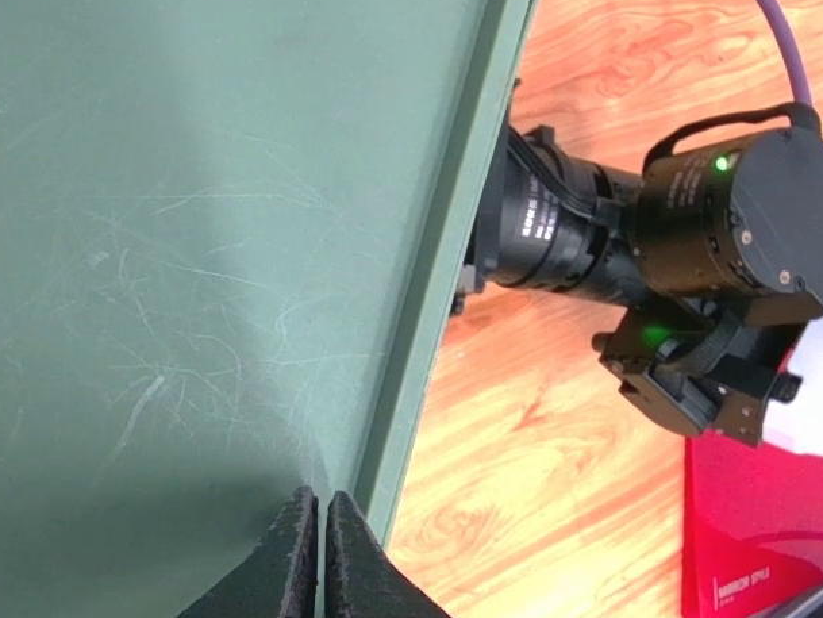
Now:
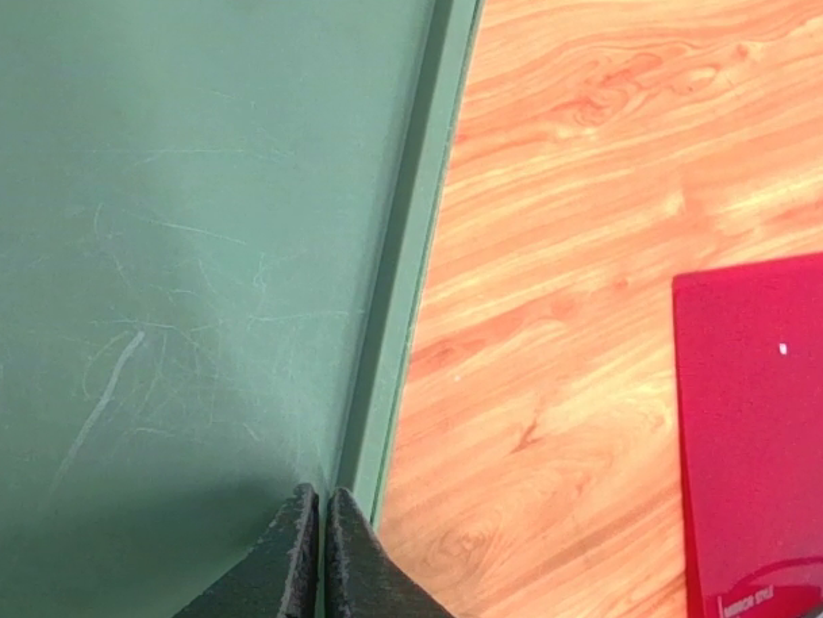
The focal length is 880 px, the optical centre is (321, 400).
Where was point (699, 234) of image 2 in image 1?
hidden
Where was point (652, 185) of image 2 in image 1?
hidden
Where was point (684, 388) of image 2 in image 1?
hidden
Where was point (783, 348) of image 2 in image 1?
hidden
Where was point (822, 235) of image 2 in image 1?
out of view
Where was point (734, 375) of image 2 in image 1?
hidden
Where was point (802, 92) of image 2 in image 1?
out of view
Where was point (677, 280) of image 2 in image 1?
hidden
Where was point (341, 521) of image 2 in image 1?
on the gripper
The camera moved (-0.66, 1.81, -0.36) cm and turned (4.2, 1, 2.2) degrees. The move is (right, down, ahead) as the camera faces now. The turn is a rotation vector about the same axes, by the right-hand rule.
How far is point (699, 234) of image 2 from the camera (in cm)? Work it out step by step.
In image 1: hidden, so can't triangulate
Depth by eye ≈ 54.1 cm
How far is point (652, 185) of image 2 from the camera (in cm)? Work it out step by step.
In image 1: hidden, so can't triangulate
Depth by eye ≈ 51.4 cm
